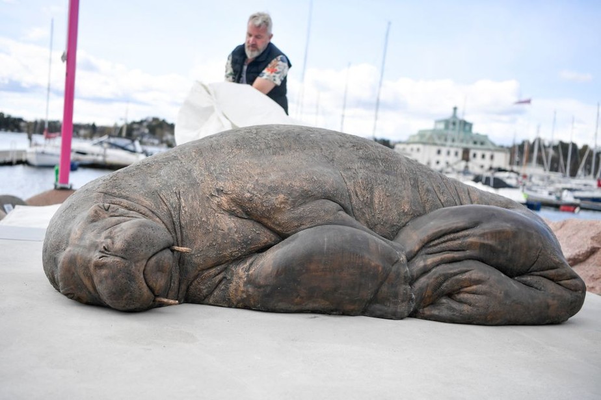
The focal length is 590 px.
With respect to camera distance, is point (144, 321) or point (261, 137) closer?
point (144, 321)

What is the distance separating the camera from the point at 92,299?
10.9 feet

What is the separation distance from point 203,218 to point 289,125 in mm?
998

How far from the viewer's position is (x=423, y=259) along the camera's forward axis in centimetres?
369

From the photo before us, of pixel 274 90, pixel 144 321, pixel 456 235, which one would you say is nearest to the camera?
pixel 144 321

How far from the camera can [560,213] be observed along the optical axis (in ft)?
137

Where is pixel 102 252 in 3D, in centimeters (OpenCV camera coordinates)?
(-106, 28, 313)

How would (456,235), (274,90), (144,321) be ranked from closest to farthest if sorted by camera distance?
(144,321) < (456,235) < (274,90)

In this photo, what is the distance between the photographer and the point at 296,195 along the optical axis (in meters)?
3.62

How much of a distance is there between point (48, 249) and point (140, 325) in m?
0.92

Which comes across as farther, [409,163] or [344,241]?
[409,163]

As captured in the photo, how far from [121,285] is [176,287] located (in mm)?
470

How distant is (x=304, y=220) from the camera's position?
11.7ft

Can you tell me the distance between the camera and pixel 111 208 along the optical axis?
3422mm

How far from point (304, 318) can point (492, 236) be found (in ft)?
4.28

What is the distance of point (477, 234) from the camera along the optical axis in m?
3.70

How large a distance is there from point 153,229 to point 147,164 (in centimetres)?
70

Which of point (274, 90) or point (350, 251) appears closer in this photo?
point (350, 251)

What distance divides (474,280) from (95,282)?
7.31 ft

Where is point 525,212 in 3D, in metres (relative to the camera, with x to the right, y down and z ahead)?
(1.61, 0.09, 4.20)

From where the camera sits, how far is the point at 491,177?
42688 mm

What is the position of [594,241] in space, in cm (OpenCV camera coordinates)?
(319, 46, 638)

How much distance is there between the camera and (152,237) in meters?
3.23
